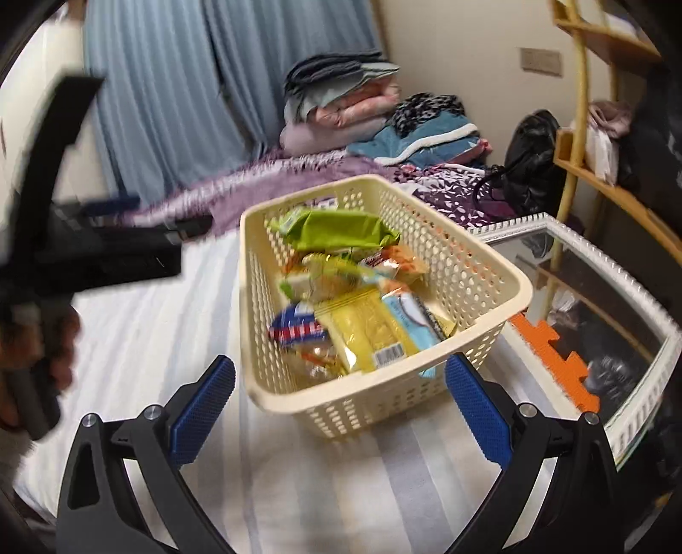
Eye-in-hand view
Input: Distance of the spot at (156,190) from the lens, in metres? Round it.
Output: Approximately 1.21m.
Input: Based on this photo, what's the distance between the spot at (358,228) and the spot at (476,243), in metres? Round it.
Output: Approximately 0.14m.
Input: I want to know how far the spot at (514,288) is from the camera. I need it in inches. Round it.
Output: Approximately 6in.
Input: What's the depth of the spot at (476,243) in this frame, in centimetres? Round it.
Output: Approximately 19cm.
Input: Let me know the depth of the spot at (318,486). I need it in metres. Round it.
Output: Approximately 0.15m.
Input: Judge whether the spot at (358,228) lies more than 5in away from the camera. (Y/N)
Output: Y.
